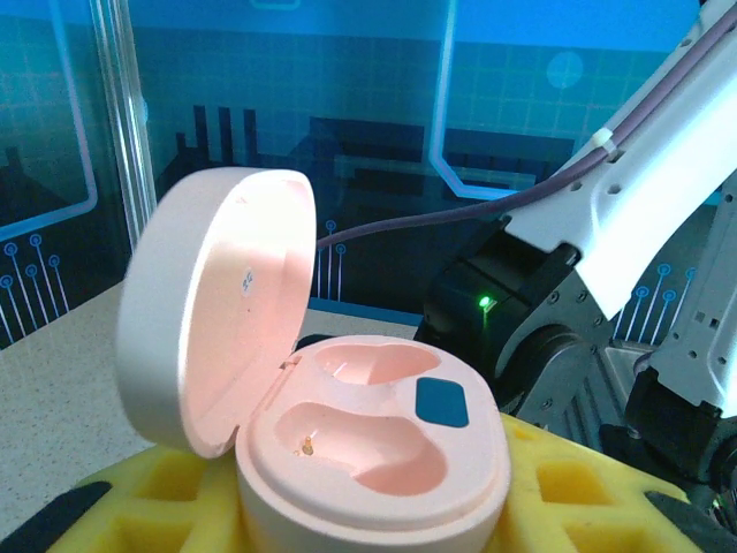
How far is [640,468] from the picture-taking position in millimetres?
411

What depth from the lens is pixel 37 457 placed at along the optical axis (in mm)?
436

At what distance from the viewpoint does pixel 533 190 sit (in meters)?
0.227

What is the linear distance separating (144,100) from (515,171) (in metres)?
0.590

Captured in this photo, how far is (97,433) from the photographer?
46.7 centimetres

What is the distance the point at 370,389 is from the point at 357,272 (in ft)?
2.221

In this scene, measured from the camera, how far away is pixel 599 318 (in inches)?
8.51

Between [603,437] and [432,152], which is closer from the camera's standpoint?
[603,437]

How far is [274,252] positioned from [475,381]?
0.146 ft

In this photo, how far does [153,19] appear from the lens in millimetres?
662

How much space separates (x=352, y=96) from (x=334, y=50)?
6.5cm

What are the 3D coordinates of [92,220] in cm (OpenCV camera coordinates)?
(-43.8, -8.8, 70.7)

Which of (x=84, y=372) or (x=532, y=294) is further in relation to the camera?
(x=84, y=372)

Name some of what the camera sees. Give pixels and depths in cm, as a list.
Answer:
- open charging case [371,453]: 6.4 cm

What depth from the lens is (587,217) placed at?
0.671ft

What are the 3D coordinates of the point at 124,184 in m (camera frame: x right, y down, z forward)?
(-0.408, -0.152, 0.746)

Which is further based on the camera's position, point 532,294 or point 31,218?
point 31,218

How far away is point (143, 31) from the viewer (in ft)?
2.207
